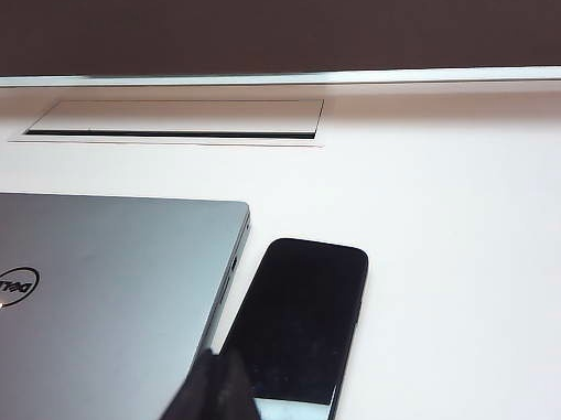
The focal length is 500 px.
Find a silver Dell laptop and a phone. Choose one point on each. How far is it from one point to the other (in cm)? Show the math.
Silver Dell laptop: pixel (66, 315), depth: about 35.4 cm
Phone: pixel (291, 332), depth: about 32.6 cm
Offset in the image plane: about 15.7 cm
Depth offset = 35.4 - 32.6 = 2.8 cm
Distance = sqrt(offset in the image plane^2 + depth offset^2) = sqrt(15.7^2 + 2.8^2) = 15.9 cm
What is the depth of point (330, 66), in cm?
63.4
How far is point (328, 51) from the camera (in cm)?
62.1
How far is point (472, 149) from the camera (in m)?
0.501
